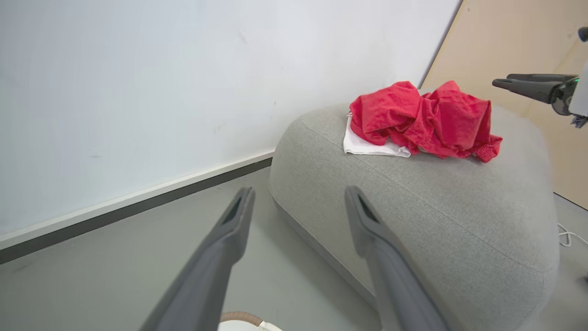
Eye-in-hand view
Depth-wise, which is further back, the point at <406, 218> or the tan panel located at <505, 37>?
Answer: The tan panel located at <505, 37>
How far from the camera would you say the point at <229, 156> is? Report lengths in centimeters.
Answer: 73.1 cm
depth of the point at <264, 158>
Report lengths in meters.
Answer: 0.839 m
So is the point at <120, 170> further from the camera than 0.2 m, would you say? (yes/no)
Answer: Yes
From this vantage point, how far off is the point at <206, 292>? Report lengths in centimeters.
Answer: 6.0 cm
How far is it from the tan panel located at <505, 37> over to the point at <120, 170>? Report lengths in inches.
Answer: 69.1 in
